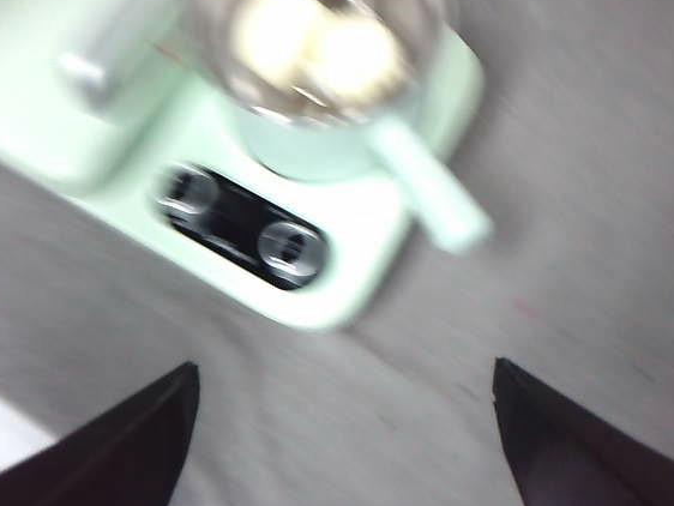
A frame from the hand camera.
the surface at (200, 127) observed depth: 39.5 cm
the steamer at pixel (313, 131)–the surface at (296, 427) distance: 20.8 cm
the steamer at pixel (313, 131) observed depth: 30.7 cm
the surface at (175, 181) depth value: 36.1 cm
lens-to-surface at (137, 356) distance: 40.2 cm
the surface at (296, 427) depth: 38.4 cm
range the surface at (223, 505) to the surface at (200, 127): 26.5 cm
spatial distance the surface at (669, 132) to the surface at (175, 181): 39.3 cm
